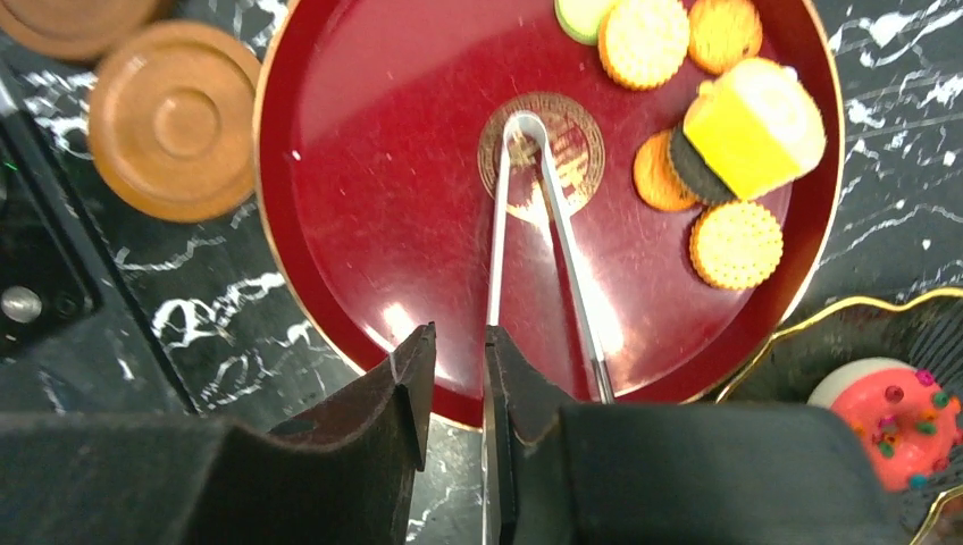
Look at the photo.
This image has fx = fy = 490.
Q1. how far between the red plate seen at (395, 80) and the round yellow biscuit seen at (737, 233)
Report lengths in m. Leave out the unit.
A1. 0.204

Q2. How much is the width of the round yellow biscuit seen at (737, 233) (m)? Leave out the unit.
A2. 0.048

